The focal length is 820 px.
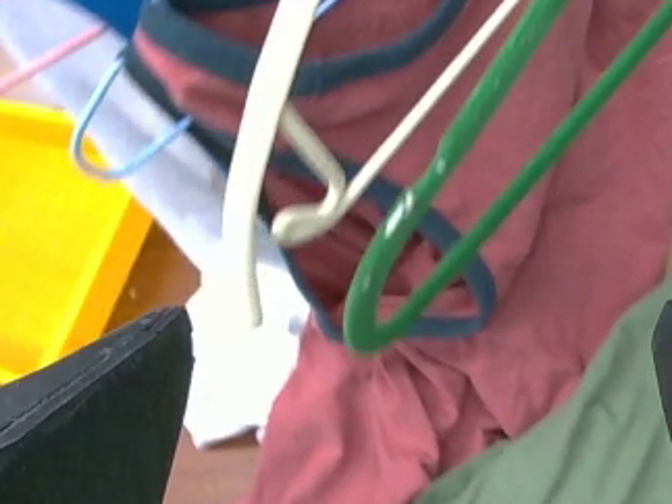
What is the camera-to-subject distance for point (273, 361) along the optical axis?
0.622 meters

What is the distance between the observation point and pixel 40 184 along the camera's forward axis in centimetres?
85.5

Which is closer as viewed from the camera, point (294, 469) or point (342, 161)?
point (342, 161)

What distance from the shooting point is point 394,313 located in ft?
1.539

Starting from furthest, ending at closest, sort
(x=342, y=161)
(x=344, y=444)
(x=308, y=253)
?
(x=344, y=444), (x=308, y=253), (x=342, y=161)

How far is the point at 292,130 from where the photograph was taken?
25.7 cm

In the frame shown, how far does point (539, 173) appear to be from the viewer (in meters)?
0.448

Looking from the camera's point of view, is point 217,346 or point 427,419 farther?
point 217,346

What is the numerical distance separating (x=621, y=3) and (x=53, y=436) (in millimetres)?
408

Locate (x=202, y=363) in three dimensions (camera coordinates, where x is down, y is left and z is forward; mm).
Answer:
(87, 103, 661)

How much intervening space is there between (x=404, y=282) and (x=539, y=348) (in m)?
0.105

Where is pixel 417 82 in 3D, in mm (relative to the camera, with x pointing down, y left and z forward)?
(-85, -41, 407)

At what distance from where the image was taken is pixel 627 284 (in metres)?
0.523

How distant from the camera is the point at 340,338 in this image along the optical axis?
497 millimetres

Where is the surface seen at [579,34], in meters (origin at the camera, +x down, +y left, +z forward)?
(-0.116, -0.129, 0.420)

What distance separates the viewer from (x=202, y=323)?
0.673 m

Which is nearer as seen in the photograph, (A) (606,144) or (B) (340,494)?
(A) (606,144)

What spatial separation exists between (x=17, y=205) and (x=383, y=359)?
469 millimetres

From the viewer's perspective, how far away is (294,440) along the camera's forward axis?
597 mm

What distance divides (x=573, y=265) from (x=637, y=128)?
0.100m

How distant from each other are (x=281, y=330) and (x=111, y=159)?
187 mm

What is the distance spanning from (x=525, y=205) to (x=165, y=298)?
39.0 cm

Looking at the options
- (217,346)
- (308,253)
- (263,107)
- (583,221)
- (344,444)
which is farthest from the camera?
(217,346)
